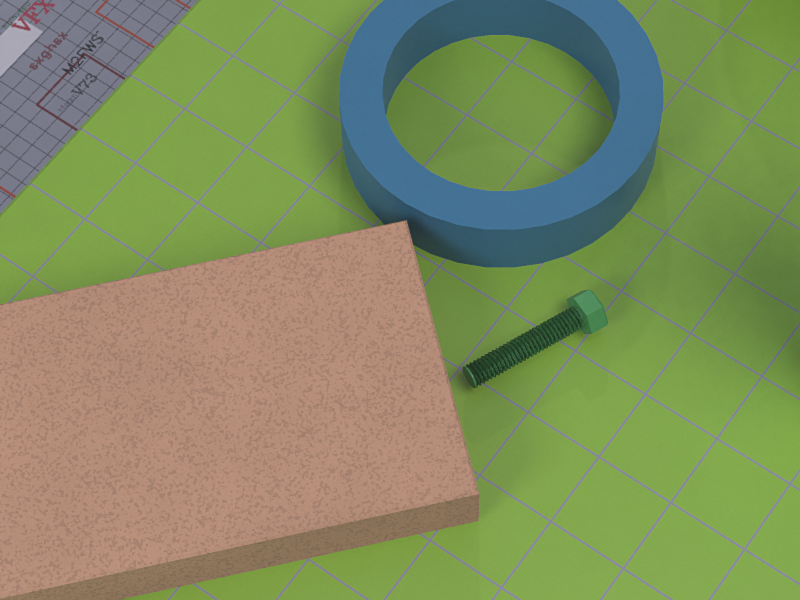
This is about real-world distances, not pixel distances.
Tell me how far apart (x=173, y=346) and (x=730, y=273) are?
0.18 m

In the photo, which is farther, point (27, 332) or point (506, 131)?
point (506, 131)

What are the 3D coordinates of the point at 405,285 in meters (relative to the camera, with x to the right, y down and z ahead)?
(0.002, -0.004, 0.690)

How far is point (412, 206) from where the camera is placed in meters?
0.70

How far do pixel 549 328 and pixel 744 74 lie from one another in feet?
0.40

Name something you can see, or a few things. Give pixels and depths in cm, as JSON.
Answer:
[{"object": "bolt", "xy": [540, 337], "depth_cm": 69.5}]

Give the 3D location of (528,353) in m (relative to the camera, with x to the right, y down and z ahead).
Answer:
(0.040, 0.016, 0.693)

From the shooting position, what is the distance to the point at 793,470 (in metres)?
0.68

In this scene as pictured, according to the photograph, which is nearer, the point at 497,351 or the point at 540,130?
the point at 497,351

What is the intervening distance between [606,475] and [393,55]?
155mm

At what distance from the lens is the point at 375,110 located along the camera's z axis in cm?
71.8

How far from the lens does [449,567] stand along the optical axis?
2.196ft

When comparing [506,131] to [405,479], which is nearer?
[405,479]

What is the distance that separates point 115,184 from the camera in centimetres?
73.5

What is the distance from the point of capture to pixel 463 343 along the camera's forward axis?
70.5cm

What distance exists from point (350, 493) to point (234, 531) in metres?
0.04

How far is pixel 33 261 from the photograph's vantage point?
2.367ft

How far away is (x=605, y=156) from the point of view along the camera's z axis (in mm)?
708
